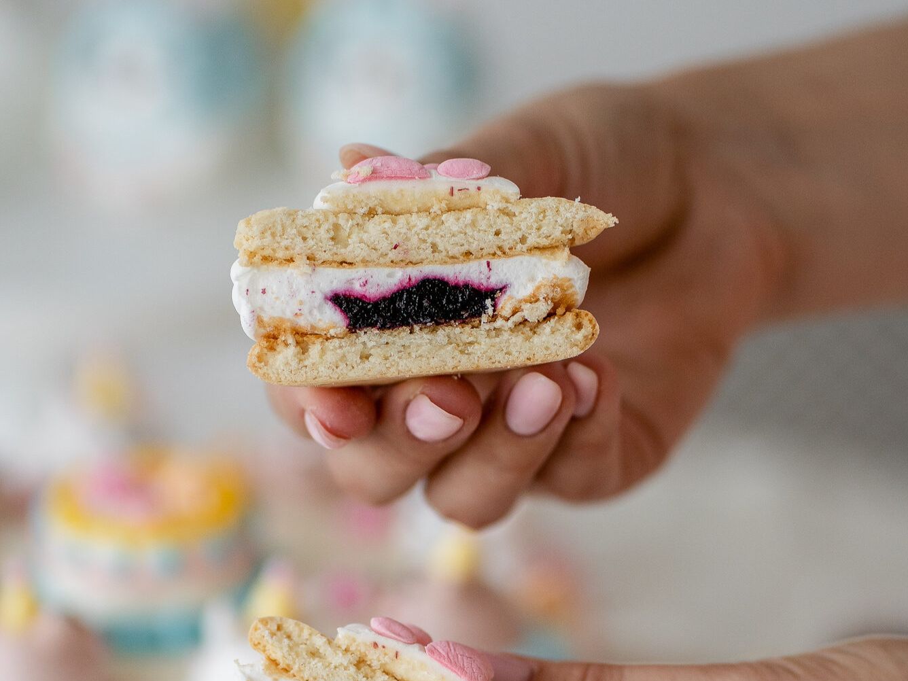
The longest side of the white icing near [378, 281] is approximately 58 mm.
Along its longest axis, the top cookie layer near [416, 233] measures 62 mm.
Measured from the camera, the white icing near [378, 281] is 341 mm away.
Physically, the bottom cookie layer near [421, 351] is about 58 mm in length.
